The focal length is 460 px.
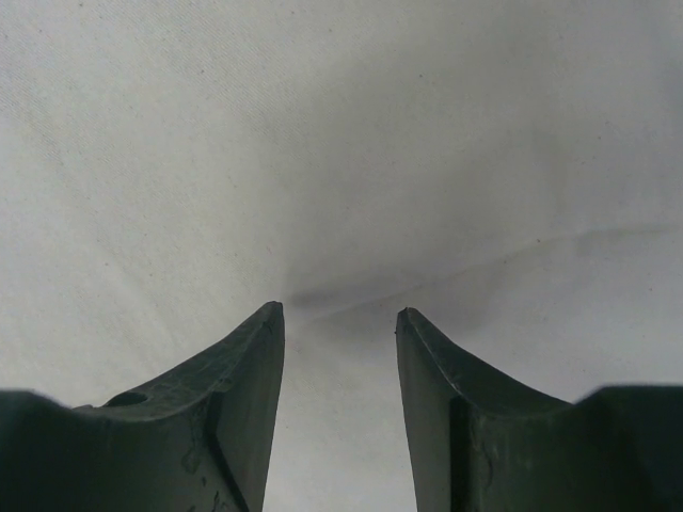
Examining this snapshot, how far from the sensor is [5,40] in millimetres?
133

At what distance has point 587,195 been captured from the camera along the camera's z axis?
13.9 centimetres

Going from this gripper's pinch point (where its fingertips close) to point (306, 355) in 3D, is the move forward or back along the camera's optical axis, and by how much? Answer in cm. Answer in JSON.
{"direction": "forward", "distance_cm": 2.0}

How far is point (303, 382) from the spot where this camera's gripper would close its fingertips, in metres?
0.040

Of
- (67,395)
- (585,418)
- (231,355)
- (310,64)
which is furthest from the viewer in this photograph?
(67,395)

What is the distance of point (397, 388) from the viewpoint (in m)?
0.172

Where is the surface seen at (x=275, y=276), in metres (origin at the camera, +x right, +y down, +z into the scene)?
(-0.022, 0.007, 0.157)

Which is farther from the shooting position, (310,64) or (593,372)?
(593,372)

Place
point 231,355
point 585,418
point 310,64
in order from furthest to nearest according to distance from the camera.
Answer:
point 310,64
point 231,355
point 585,418

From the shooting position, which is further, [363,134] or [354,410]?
[354,410]

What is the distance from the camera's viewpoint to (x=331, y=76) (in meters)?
0.131

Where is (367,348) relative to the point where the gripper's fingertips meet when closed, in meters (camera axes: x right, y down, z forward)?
(0.010, 0.013, 0.017)

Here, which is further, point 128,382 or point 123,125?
point 128,382

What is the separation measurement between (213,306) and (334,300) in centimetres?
4.3

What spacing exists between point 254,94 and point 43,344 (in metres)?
0.126

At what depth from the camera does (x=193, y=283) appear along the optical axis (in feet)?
0.525

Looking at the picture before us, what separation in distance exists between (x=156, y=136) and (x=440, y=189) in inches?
3.47

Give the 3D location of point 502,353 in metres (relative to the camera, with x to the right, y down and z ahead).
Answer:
(0.057, 0.035, 0.163)

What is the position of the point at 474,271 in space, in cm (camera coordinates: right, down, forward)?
(4.4, 0.5, 15.2)

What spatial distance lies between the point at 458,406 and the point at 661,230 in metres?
0.115

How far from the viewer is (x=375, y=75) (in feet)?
0.427

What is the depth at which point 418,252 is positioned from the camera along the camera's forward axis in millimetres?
150

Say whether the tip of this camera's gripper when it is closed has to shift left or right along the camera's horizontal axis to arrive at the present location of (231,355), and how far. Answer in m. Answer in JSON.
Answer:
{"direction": "left", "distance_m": 0.023}

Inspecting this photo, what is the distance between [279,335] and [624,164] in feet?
0.375

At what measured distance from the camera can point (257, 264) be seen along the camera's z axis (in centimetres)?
15.6

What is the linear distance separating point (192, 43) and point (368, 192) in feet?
0.215

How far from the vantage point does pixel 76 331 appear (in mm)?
171
